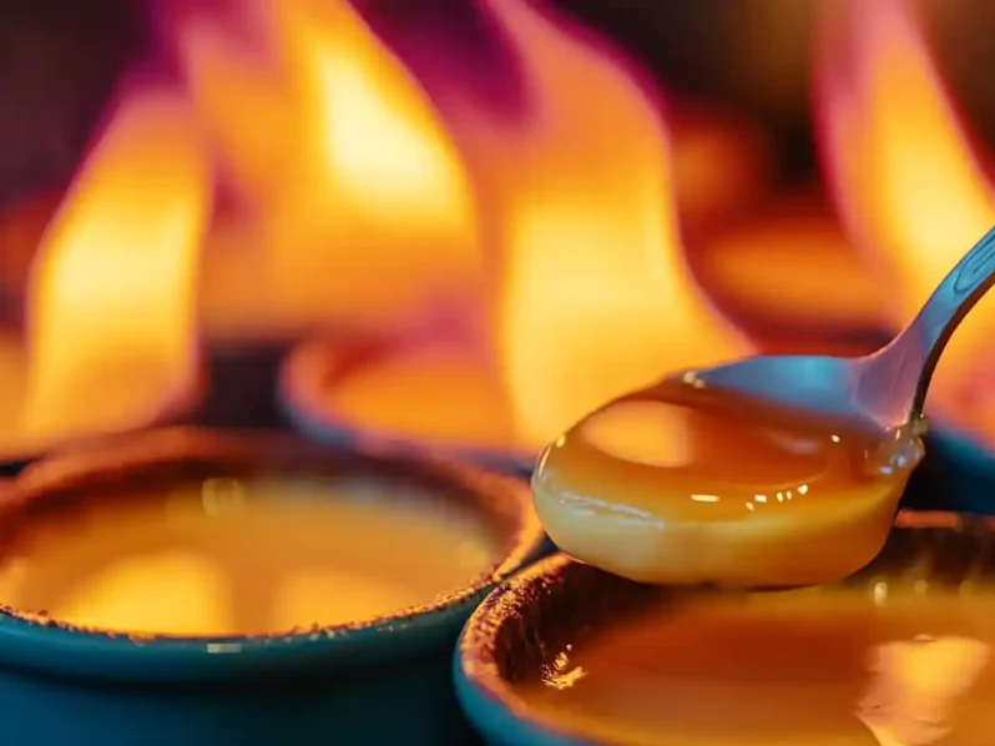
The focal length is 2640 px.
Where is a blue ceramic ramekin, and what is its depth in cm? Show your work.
Location: (359, 435)
Edges: (279, 369), (525, 477)
Apparent size = √((525 − 279)² + (477 − 369)²) = 269 px
Physical size ≈ 4.9 cm
Depth = focal length × physical size / apparent size = 2640 × 4.9 / 269 = 48.1 cm
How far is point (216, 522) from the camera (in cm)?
44.6
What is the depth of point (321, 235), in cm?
58.4
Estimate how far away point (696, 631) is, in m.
0.392
